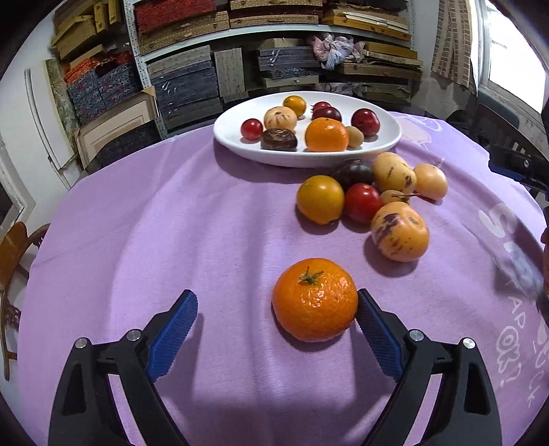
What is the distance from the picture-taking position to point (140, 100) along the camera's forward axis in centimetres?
85.6

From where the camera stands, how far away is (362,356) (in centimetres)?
10.1

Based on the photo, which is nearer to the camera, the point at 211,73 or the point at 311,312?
the point at 311,312

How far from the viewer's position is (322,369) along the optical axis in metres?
0.099

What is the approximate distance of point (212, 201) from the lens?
197mm

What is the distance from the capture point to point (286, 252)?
0.503 feet

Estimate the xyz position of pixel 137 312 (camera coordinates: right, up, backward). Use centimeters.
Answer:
(-10.6, -6.0, -12.8)

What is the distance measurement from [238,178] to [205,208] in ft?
0.170

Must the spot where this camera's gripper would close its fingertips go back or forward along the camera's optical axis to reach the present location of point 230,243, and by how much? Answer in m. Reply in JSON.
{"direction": "forward", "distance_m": 0.032}

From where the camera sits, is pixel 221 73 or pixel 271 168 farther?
pixel 221 73

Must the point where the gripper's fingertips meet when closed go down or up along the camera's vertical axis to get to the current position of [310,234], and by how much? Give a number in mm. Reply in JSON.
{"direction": "up", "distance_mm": 34}

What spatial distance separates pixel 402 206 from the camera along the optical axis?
0.402 feet

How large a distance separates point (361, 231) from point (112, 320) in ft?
0.714

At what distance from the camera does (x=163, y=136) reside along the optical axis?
1162 mm

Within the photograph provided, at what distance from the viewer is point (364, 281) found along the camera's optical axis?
0.132 metres

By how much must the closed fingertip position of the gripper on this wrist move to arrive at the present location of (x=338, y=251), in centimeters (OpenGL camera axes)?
(4.6, 2.2, -1.9)

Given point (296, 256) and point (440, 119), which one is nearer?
point (296, 256)

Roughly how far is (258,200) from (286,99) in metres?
0.208

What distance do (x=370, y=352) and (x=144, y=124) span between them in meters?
1.547

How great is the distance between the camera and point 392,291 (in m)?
0.124

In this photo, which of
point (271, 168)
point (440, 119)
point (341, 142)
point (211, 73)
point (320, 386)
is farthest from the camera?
point (440, 119)

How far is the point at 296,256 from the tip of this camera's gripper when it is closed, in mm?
31

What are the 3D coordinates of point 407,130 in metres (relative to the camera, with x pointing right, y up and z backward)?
(0.235, 0.185, -0.290)

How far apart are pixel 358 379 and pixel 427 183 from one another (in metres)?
0.180

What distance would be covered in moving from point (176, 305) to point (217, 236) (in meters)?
0.084

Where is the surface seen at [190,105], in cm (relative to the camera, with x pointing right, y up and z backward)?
(-53.8, 80.9, -107.5)

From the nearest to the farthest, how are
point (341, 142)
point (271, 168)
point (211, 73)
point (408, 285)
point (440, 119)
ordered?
point (408, 285) < point (341, 142) < point (271, 168) < point (211, 73) < point (440, 119)
